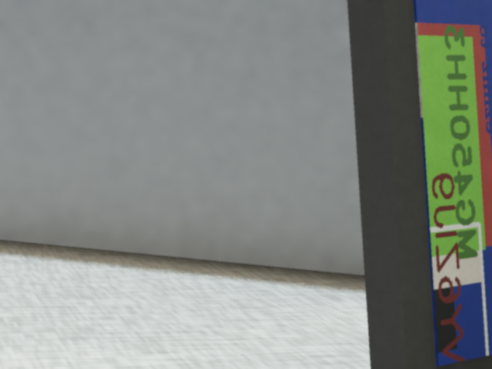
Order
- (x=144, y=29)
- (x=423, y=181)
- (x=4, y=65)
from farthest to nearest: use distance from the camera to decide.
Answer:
1. (x=4, y=65)
2. (x=144, y=29)
3. (x=423, y=181)

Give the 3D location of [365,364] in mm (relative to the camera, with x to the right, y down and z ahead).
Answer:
(29, 44, 419)

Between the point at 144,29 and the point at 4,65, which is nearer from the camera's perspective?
the point at 144,29

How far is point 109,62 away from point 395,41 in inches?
13.53

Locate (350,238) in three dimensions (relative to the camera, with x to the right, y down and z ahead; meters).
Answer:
(0.035, 0.018, 0.578)

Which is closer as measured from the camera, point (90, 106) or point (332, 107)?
point (332, 107)

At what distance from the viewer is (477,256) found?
0.32m

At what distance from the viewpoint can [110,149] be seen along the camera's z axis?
636 millimetres

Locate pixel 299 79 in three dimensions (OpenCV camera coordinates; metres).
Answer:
(0.018, -0.036, 0.587)

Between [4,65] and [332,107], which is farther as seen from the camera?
[4,65]

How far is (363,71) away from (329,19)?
0.917 feet

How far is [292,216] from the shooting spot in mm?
591

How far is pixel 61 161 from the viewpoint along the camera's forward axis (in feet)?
2.13

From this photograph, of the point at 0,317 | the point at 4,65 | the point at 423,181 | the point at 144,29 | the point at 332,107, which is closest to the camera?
the point at 423,181

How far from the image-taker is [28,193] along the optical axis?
26.01 inches

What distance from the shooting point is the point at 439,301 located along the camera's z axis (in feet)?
1.00

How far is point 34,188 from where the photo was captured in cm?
65.9

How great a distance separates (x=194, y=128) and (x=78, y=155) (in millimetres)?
56

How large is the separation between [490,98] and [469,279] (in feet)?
0.12

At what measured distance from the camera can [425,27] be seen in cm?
30.6

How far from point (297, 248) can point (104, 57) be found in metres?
0.11

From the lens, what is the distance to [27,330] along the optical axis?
46.4 centimetres

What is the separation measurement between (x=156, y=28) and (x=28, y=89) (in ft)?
0.22
